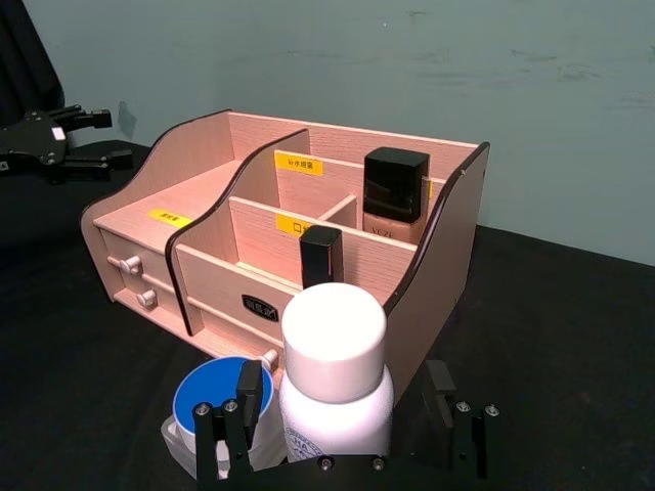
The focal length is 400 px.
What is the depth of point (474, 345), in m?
0.31
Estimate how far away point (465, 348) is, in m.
0.31
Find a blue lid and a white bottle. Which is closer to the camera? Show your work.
Blue lid: at (212, 383), depth ≈ 22.5 cm
White bottle: at (335, 388), depth ≈ 12.9 cm
Compare the depths: 12.9 < 22.5
Closer: white bottle
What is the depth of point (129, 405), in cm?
27.8
